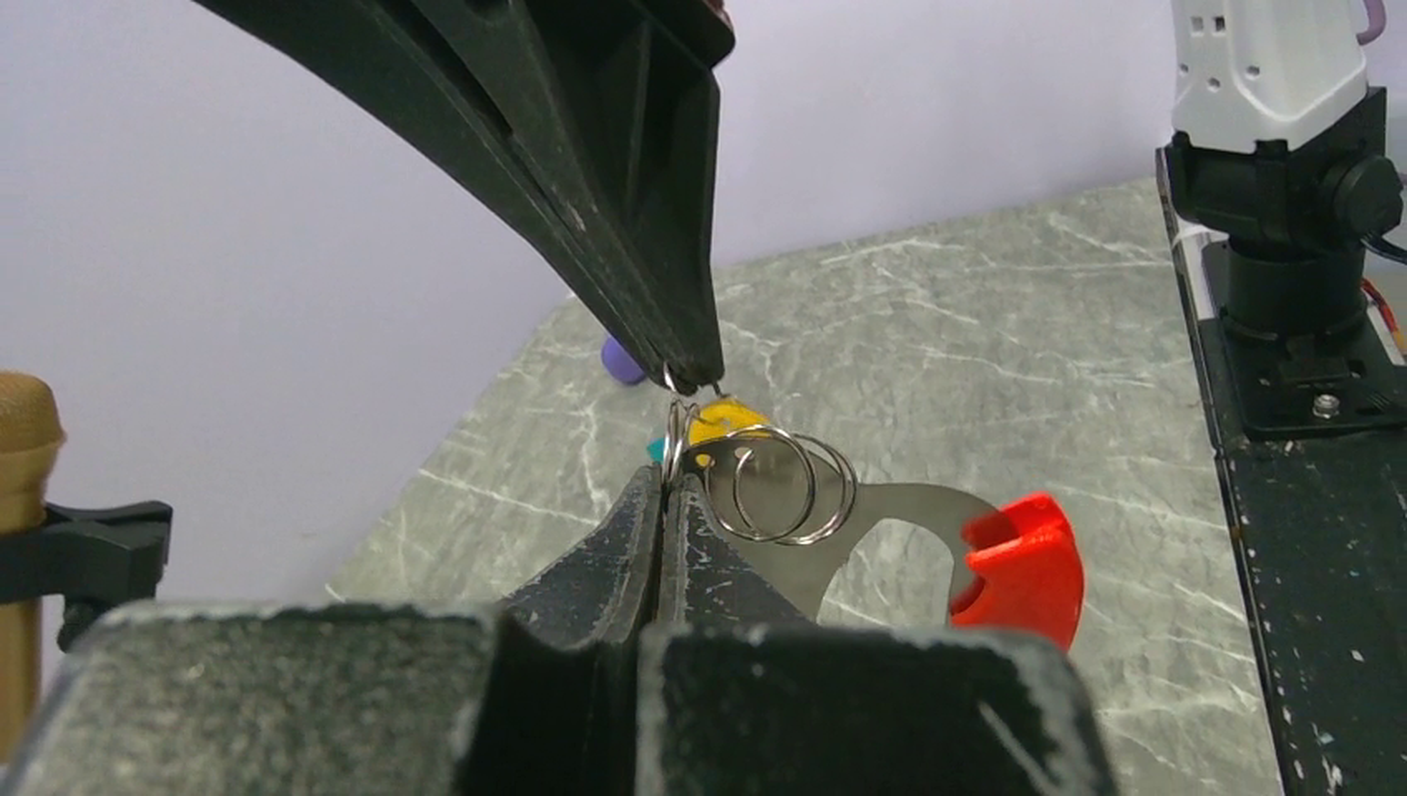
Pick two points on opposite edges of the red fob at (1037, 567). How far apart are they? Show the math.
Real size ≈ 2.5 cm
Edges: (966, 555), (1084, 576)
Apparent size = √((1084 - 966)² + (576 - 555)²) = 120 px
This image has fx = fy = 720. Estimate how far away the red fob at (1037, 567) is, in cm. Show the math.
Distance = focal length × real size / apparent size = 720 × 2.5 / 120 = 15.0 cm
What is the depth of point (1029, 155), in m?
0.698
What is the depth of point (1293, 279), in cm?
39.6
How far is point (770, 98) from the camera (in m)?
0.744
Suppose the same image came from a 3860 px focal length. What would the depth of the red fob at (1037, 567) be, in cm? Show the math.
Distance = focal length × real size / apparent size = 3860 × 2.5 / 120 = 80.4 cm
